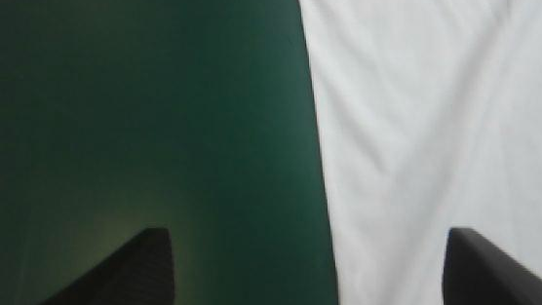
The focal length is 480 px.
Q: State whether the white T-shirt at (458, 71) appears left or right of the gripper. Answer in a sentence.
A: It's right for the white T-shirt at (458, 71).
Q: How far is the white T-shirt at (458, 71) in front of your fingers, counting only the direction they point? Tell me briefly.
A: 0.200 m forward.
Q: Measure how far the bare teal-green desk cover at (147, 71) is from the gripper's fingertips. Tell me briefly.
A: About 0.236 m from the bare teal-green desk cover at (147, 71).
